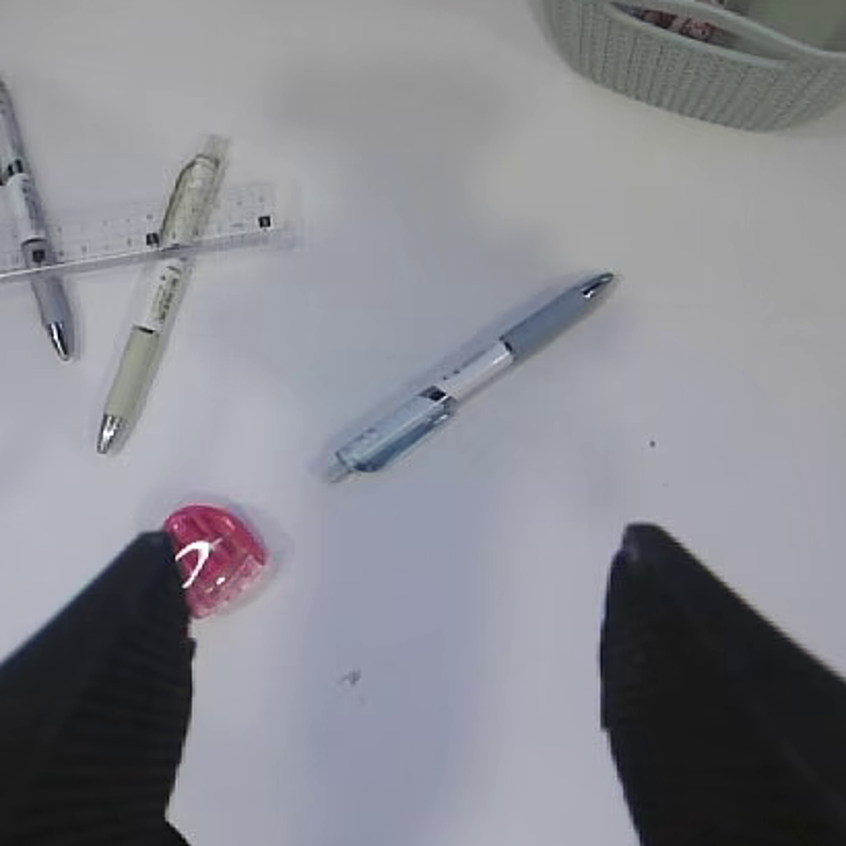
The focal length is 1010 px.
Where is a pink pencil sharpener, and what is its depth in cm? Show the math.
Location: (213, 558)
Endpoints: (204, 504), (236, 600)
Span in pixels = √((236 - 204)² + (600 - 504)²) = 101 px
Actual span ≈ 4.0 cm
Depth = focal length × actual span / span in pixels = 1010 × 4.0 / 101 = 40.0 cm
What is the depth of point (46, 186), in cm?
46.5
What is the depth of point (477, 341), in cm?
43.0
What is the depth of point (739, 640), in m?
0.090
